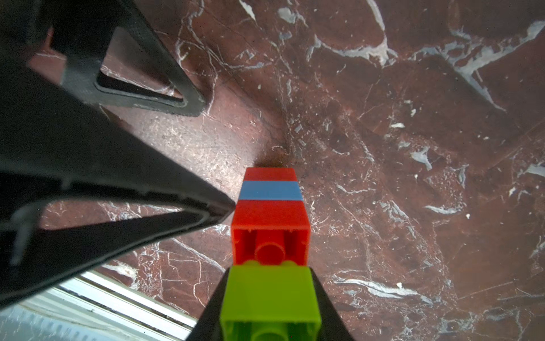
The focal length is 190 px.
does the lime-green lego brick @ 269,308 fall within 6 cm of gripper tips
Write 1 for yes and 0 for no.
1
